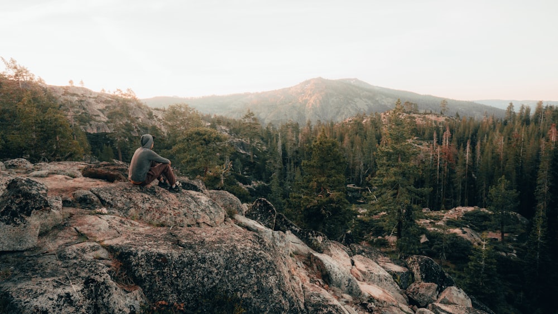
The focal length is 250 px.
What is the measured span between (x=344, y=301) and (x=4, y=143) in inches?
1509

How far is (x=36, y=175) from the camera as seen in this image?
10883 mm

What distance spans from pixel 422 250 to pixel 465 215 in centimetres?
2815

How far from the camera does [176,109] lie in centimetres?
5656

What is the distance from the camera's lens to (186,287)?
5.95 meters

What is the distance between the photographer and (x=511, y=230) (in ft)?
179

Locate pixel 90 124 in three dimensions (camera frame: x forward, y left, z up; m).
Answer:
(73.06, 54.88, 9.40)

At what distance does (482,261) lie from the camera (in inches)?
1154

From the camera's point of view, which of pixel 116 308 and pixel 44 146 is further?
pixel 44 146

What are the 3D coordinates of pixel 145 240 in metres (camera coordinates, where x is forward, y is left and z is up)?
(6.66, 3.54, -2.22)

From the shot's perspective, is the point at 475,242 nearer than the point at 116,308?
No

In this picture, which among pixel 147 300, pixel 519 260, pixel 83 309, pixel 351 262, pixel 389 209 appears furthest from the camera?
pixel 519 260

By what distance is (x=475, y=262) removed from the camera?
29578mm

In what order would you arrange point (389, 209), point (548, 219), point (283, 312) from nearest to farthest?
point (283, 312)
point (389, 209)
point (548, 219)

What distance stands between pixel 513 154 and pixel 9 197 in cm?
9976

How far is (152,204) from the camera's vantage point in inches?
357

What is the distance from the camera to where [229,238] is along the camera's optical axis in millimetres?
7395

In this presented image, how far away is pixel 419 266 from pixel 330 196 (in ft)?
36.1

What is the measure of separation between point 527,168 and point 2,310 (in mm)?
101382

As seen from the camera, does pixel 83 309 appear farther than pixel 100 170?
No

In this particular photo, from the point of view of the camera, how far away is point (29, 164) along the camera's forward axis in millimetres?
14344

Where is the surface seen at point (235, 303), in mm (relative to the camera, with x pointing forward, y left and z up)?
(6102, 1049, -3561)

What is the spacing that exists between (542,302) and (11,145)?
220 ft
